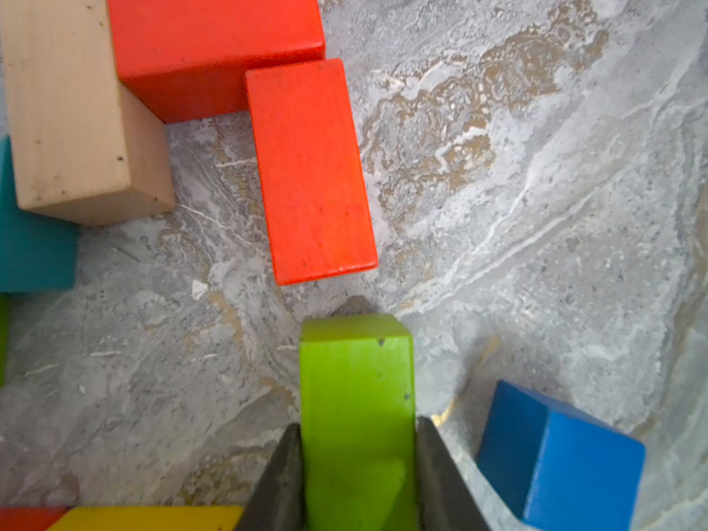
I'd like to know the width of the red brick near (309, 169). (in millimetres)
28 millimetres
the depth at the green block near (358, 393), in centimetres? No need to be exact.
9 centimetres
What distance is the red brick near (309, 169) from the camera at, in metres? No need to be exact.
0.10 metres
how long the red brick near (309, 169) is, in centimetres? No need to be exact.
6 centimetres
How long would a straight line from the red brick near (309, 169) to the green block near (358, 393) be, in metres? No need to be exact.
0.06 metres
